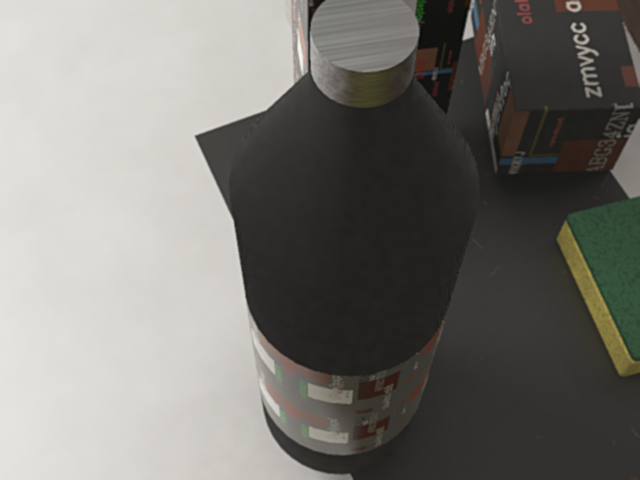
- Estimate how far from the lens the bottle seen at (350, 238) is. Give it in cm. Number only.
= 29.2
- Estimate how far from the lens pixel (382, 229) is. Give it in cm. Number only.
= 29.1
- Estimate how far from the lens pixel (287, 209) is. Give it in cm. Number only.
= 29.5
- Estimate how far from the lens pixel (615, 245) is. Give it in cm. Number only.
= 54.2
